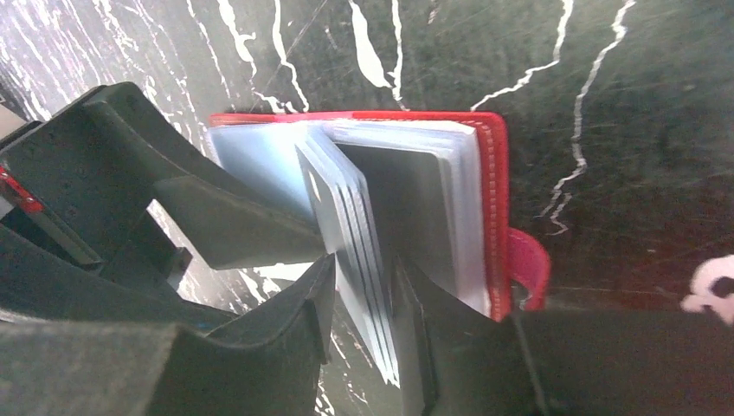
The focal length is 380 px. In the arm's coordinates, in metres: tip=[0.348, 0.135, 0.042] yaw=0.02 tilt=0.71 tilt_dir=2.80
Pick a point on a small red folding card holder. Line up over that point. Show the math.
Small red folding card holder: pixel (516, 256)
Spot straight below the gripper: (388, 222)
Gap right in the image ≈ 0.056 m
Gap up in the image ≈ 0.014 m (as if seen from straight overhead; perspective puts the point's pixel below the landing spot)
Image right, in the arm's axes = (cos(yaw), sin(yaw)) = (cos(0.02), sin(0.02)) = (1.000, 0.020)
Image up, in the arm's axes = (-sin(yaw), cos(yaw)) = (-0.020, 1.000)
Move = gap right · image right + gap up · image up = 0.056 · (1.000, 0.020) + 0.014 · (-0.020, 1.000) = (0.056, 0.015) m
New position = tip + move = (0.348, 0.135) + (0.056, 0.015) = (0.404, 0.150) m
Length of the move = √(0.056² + 0.015²) = 0.058 m
Lined up to begin with (within 0.02 m)? 0.058 ≥ 0.02, so no
